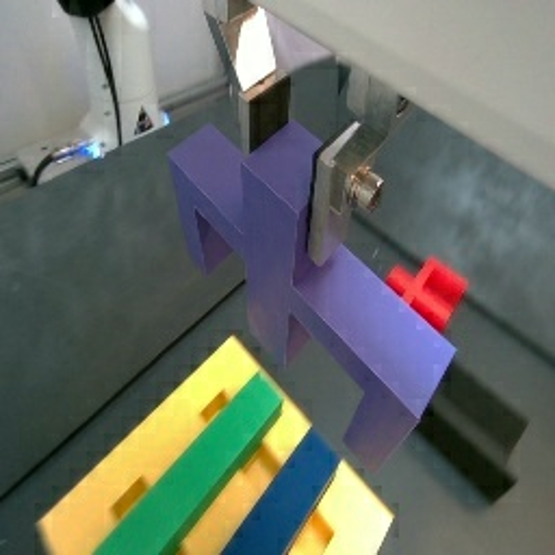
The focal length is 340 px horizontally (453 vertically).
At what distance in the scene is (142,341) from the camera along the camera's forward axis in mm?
442

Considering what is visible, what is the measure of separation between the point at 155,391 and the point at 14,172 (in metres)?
0.527

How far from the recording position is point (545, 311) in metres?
0.519

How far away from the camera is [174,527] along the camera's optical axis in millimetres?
281

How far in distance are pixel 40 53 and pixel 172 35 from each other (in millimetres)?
304

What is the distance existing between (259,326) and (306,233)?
73mm

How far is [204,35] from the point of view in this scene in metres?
0.907

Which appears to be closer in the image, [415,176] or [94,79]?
[94,79]

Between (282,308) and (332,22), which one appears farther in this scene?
(282,308)

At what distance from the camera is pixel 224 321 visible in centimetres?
50.8

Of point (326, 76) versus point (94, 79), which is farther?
point (326, 76)

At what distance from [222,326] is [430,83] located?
0.455m

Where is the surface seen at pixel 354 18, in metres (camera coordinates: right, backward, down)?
(0.017, -0.070, -0.041)

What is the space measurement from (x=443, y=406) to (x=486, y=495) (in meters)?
0.087

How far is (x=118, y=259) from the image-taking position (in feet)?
1.405

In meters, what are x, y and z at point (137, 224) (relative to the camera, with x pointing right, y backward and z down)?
(-0.175, -0.445, -0.055)

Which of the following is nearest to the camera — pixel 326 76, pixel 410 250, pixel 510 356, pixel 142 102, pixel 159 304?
pixel 159 304

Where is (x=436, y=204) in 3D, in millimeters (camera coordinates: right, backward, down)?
(297, -604, -101)

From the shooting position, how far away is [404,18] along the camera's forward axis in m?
0.062

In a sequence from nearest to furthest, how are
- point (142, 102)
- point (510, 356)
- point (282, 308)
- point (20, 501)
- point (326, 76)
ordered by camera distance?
point (282, 308)
point (20, 501)
point (510, 356)
point (142, 102)
point (326, 76)

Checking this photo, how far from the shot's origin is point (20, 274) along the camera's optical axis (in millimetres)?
366

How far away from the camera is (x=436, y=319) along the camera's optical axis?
50.4 centimetres

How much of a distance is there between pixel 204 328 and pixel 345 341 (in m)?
0.383
